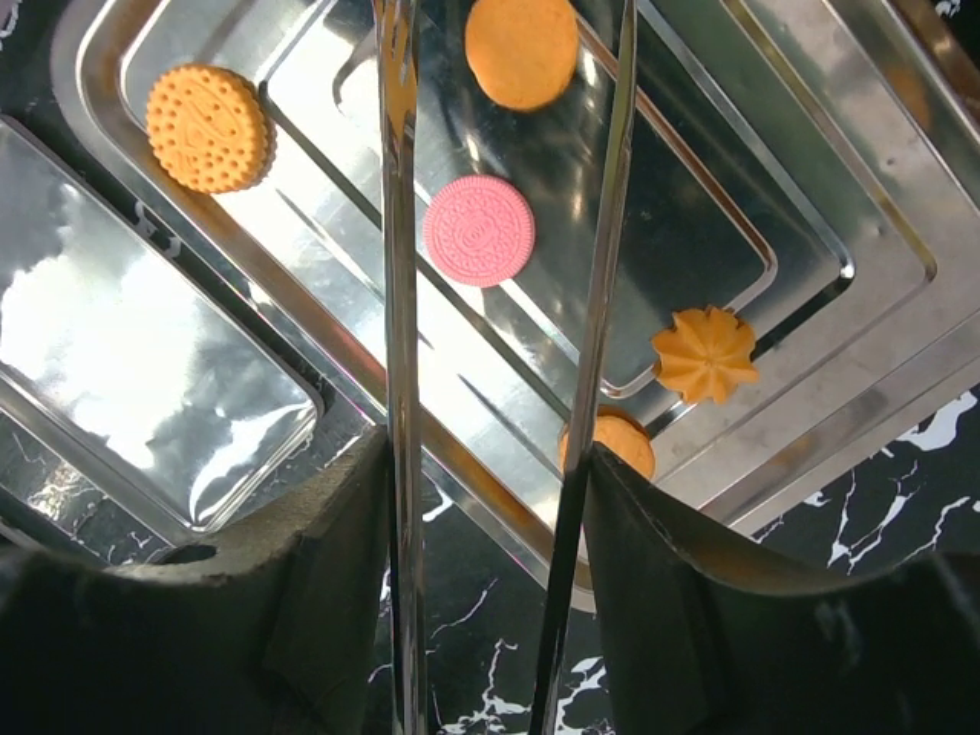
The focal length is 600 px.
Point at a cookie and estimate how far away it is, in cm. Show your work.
Pixel: (478, 230)
Edge pixels: (479, 175), (479, 287)
Apparent span = 287 - 175 = 112 px
Actual span ≈ 4.4 cm
Distance = focal length · actual span / apparent span = 600 · 4.4 / 112 = 23.6 cm
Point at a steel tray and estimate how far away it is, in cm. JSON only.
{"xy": [858, 352], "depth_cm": 25.0}
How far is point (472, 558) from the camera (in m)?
0.30
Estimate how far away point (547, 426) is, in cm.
27.4
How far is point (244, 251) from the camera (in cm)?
25.6
